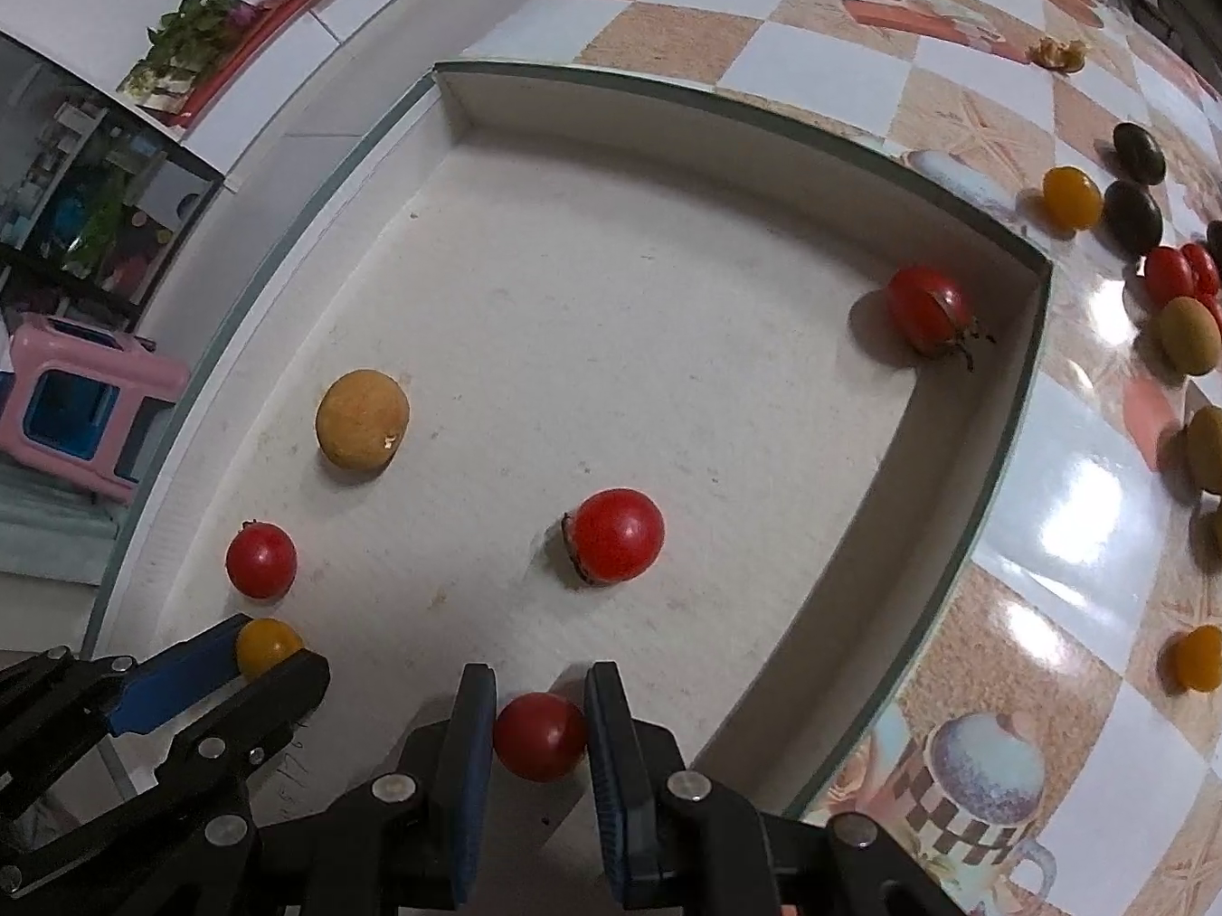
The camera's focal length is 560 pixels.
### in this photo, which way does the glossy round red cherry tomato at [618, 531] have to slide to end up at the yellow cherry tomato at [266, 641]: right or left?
left

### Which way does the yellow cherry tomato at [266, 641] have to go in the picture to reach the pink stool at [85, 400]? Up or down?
up

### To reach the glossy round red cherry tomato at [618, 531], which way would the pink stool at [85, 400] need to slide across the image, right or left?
right

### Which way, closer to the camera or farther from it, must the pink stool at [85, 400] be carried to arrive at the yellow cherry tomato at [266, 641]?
closer

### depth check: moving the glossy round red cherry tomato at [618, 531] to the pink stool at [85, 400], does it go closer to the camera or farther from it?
farther

